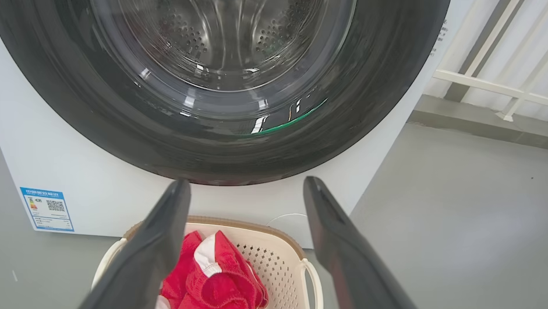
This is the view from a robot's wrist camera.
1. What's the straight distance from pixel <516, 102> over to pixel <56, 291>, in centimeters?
Pixel <516, 102> and pixel <56, 291> are 195.9 cm apart.
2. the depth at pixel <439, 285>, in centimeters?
The camera is separated from pixel <439, 285> by 71.9 cm.
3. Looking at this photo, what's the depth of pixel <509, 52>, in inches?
Looking through the camera, pixel <509, 52> is about 53.4 in away.
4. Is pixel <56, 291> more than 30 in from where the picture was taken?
no
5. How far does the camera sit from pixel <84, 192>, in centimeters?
Relative to the camera, pixel <84, 192> sits at a depth of 45.1 cm.
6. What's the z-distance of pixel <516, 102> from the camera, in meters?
Pixel <516, 102> lies at roughly 1.462 m from the camera.
